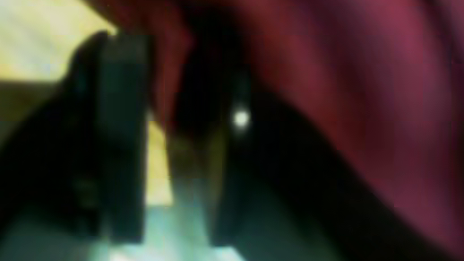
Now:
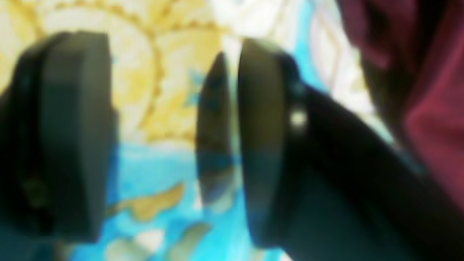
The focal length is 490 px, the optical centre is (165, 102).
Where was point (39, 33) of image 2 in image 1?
hidden
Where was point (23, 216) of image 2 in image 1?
on the gripper
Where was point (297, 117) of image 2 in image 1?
on the gripper
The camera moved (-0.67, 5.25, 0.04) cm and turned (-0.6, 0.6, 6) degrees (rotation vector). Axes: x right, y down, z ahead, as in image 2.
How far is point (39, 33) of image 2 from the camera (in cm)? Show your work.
Same point in image 1: hidden, so can't triangulate
Depth by eye ~ 11.3 cm
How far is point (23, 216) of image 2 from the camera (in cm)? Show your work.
Same point in image 1: it moves with the camera, so can't triangulate
Depth by eye ~ 9.0 cm
